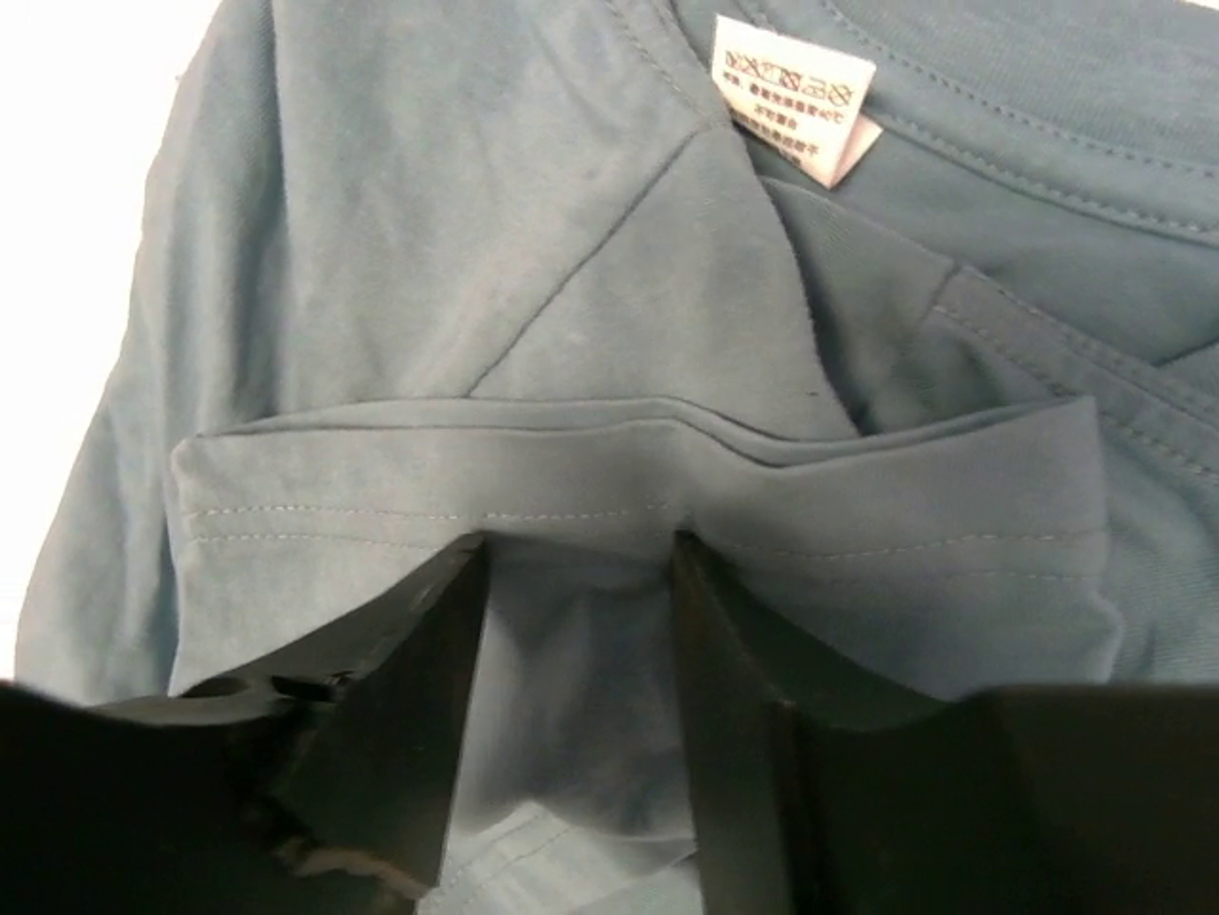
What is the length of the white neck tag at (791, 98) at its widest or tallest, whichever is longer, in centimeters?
close to 2.5 cm
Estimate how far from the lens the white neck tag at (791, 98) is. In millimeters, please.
Maybe 118 mm.
